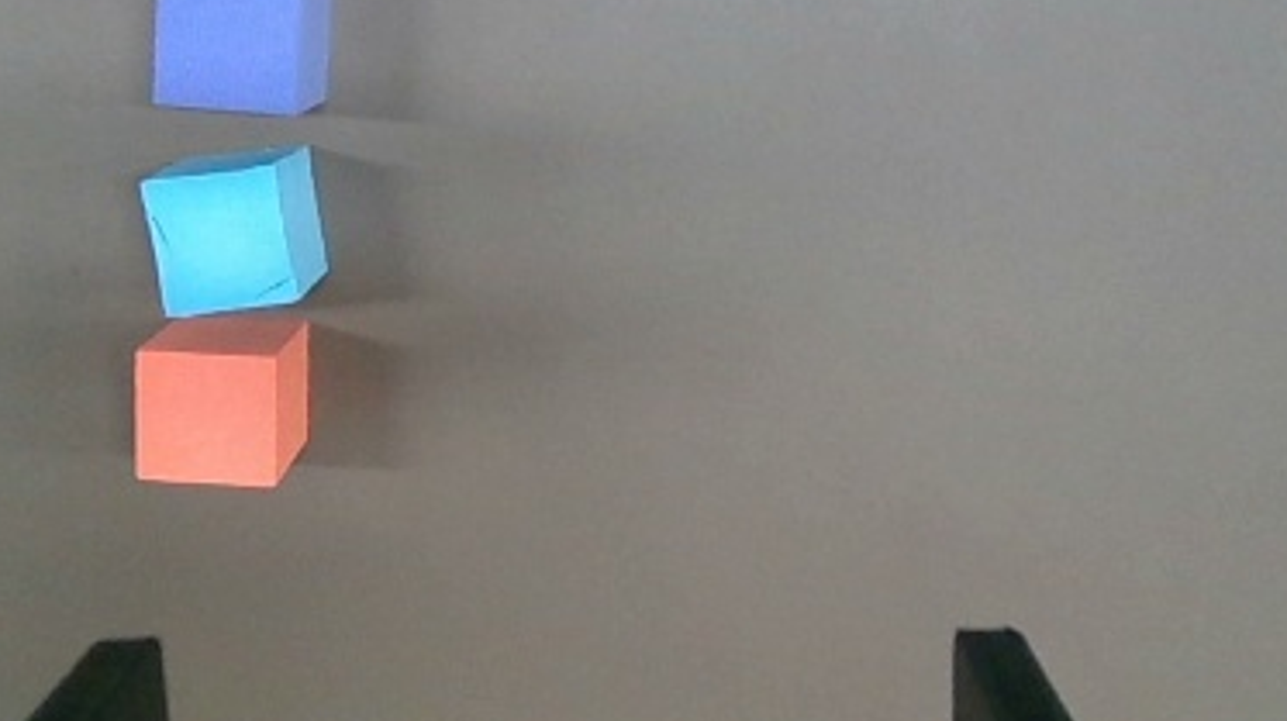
Is the breadth of the small light sky-blue matte cube seen at (239, 243) smaller than 13 centimeters? Return JSON. -> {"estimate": true}
Give the depth of the blue block seen at (239, 36) relative to the camera. Answer in cm. No need to be exact. Return JSON. -> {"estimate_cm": 55}
